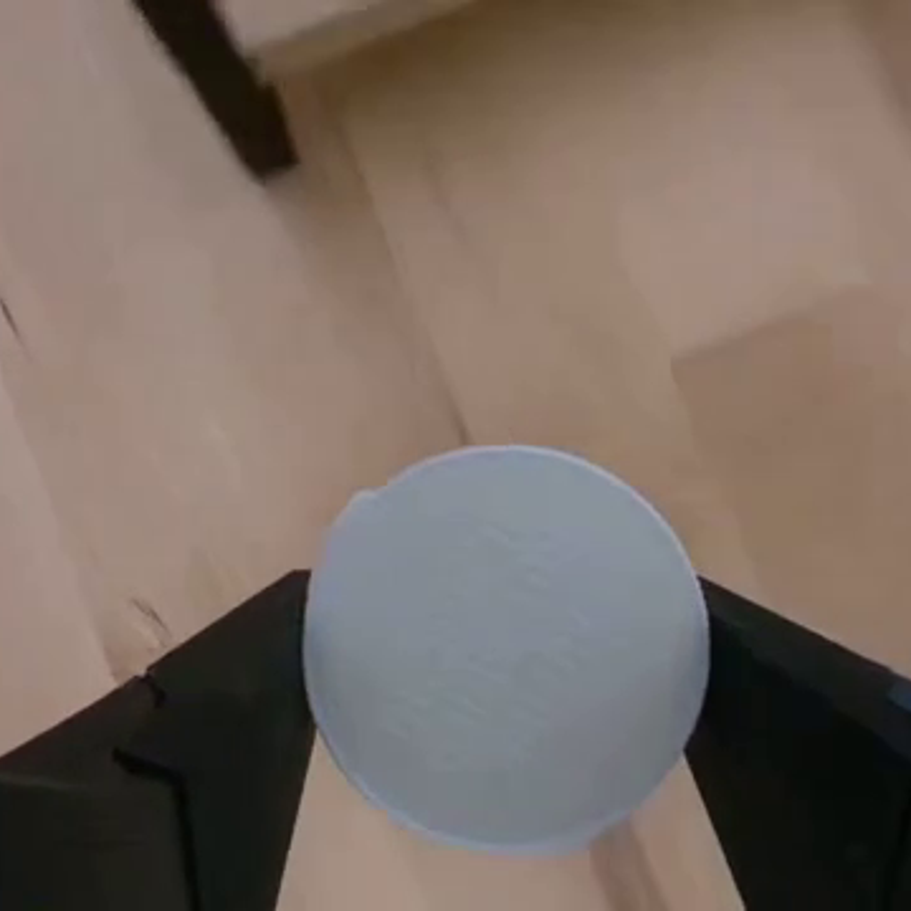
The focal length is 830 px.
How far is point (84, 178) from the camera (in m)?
0.186
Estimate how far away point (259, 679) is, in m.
0.076
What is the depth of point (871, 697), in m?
0.070
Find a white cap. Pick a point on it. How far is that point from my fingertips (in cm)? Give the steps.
Where the fingertips would meet: at (502, 600), depth ≈ 10.9 cm
White cap: at (509, 621), depth ≈ 9.1 cm
Ahead = object depth - fingertip depth = 9.1 - 10.9 = -1.8 cm
Right of the fingertips ≈ -0.1 cm
Down from the fingertips ≈ -0.1 cm
Distance = √(ahead² + right² + down²) = √((-1.8)² + (-0.1)² + (-0.1)²) = 1.8 cm
